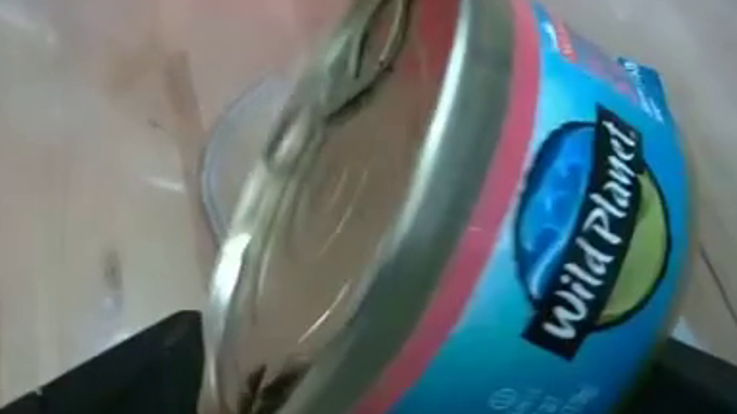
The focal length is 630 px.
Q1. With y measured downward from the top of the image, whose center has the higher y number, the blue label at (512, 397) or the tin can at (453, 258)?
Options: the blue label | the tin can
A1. the blue label

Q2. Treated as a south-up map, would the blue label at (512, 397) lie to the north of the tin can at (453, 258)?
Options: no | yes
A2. yes

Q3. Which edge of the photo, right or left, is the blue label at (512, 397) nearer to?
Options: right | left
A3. right

